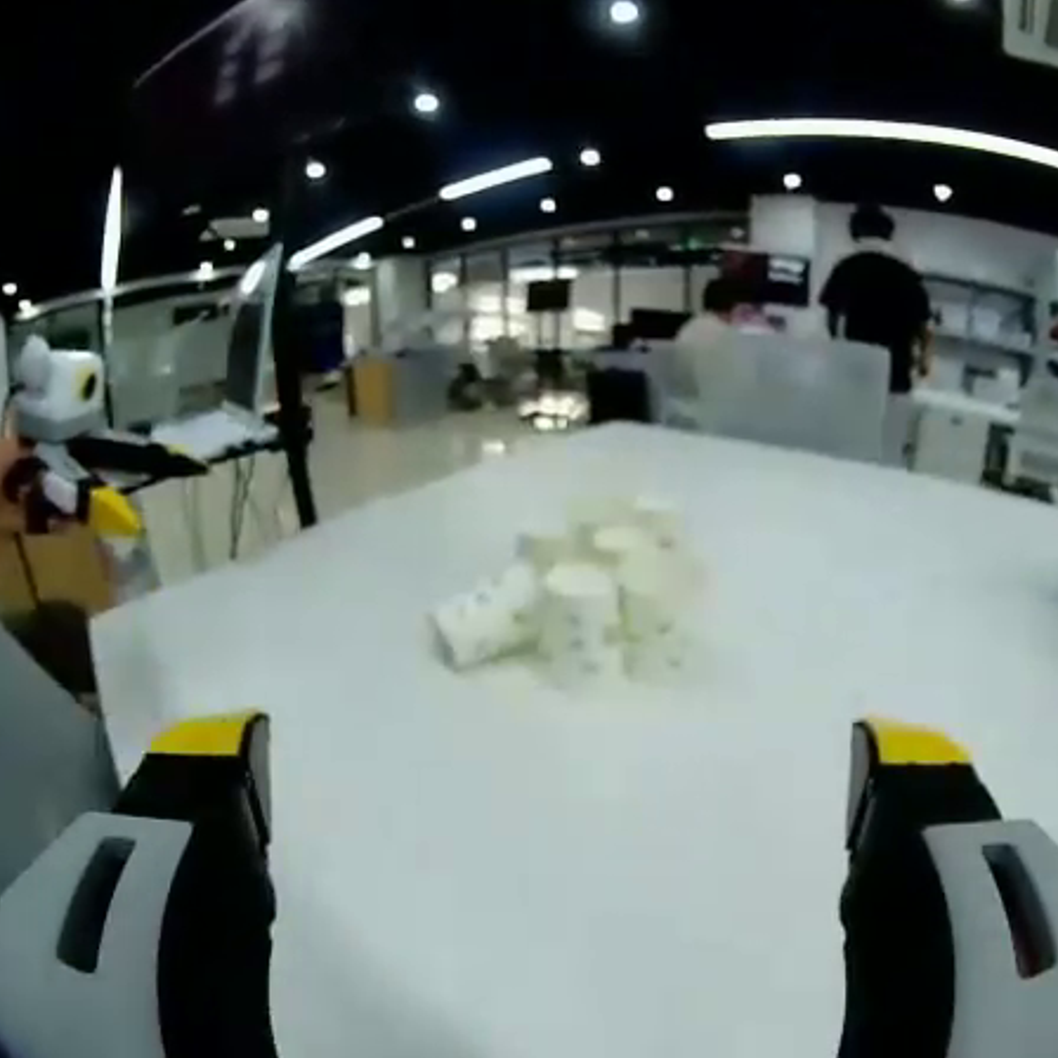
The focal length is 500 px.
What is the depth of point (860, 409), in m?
0.944
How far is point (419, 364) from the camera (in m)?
5.200
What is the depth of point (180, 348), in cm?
459.5
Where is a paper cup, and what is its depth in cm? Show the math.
Position in the image: (485, 624)
Endpoints: (479, 585), (506, 653)
Apparent size = sqrt((506 - 479)^2 + (653 - 585)^2) = 73 px
Actual size: about 5.9 cm
Depth = focal length * actual size / apparent size = 500 * 5.9 / 73 = 40.4 cm
